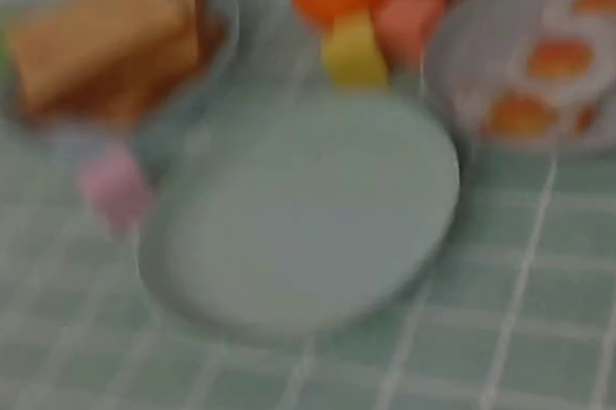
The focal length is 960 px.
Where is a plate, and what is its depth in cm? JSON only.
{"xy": [298, 223], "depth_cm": 54.2}
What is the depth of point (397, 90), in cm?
60.2
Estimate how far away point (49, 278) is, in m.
0.58
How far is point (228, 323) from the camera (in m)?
0.50
